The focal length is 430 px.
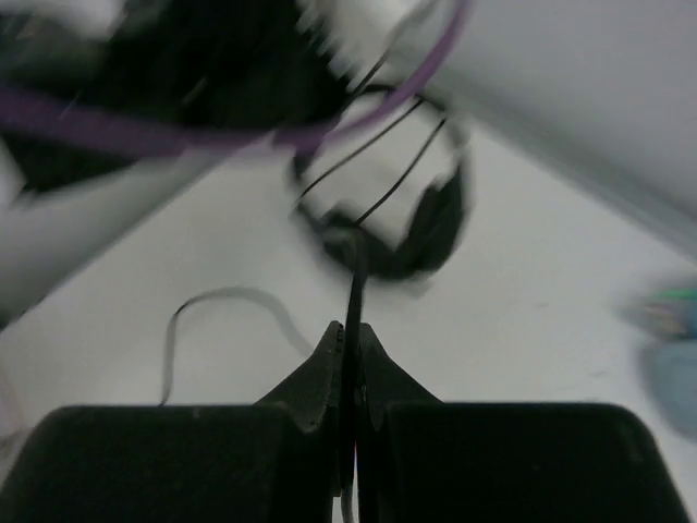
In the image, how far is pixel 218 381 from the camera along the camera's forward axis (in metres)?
0.490

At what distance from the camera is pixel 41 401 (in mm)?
508

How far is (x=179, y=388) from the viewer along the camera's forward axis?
49.3 centimetres

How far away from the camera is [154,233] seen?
0.599m

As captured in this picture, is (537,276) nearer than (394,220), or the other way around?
(537,276)

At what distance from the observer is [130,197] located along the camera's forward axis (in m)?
0.692

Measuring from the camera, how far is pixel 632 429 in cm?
3.3

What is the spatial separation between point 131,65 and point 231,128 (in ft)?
0.190

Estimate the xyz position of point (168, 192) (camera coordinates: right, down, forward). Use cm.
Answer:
(-29.8, -11.6, 68.4)

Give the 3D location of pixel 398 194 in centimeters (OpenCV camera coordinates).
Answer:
(5.9, -9.3, 57.1)

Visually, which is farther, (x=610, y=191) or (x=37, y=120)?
(x=610, y=191)

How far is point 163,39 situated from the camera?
0.188m

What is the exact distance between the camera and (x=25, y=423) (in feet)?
1.636

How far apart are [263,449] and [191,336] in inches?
20.84

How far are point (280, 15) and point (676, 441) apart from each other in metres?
0.491

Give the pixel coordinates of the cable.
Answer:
[359, 272]

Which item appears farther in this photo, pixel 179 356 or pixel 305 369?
pixel 179 356

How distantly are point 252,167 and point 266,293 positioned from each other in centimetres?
20.6
